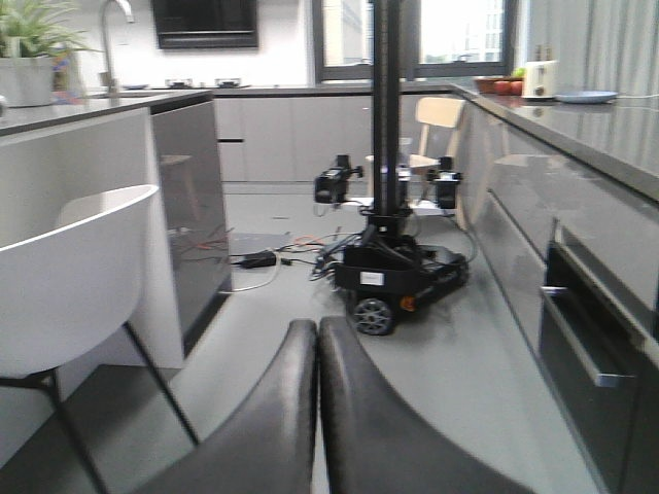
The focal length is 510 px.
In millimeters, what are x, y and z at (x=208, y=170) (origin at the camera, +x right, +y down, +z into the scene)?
(-452, -225, 2109)

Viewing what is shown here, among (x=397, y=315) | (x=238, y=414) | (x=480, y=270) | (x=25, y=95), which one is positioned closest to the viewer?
(x=238, y=414)

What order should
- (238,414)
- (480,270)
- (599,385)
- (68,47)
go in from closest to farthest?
(238,414)
(599,385)
(68,47)
(480,270)

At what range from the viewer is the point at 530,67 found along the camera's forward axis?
7.186 feet

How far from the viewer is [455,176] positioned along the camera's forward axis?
85.77 inches

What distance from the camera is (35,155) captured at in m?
1.438

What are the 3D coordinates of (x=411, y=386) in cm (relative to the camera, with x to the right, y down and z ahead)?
(30.7, 53.2, 167.9)

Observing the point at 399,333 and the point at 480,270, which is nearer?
the point at 399,333

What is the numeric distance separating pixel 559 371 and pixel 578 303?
281mm

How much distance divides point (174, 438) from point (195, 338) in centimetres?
53.4

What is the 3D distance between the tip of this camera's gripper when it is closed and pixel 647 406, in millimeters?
1037

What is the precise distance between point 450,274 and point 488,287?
0.658 ft

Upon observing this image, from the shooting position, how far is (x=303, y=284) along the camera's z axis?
2.469 meters

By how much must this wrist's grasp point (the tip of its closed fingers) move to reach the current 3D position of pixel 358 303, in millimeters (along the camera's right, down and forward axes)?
(168, 292, 1968)

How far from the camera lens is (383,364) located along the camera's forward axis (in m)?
1.808

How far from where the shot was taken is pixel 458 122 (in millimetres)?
3063

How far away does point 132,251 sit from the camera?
111.2 centimetres

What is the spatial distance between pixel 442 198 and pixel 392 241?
0.931 ft

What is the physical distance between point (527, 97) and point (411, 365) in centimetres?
127.8

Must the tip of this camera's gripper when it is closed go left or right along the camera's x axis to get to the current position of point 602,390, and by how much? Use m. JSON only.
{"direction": "right", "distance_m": 0.631}

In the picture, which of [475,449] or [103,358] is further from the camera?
[103,358]

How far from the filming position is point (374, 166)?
216.9 centimetres

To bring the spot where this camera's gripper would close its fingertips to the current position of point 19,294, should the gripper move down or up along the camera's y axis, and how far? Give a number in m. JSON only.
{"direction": "down", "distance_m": 0.094}

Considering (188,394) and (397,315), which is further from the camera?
(397,315)

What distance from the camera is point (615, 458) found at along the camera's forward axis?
42.08 inches

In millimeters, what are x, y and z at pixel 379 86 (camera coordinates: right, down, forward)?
(249, -557, 2060)

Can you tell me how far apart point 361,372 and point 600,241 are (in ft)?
3.885
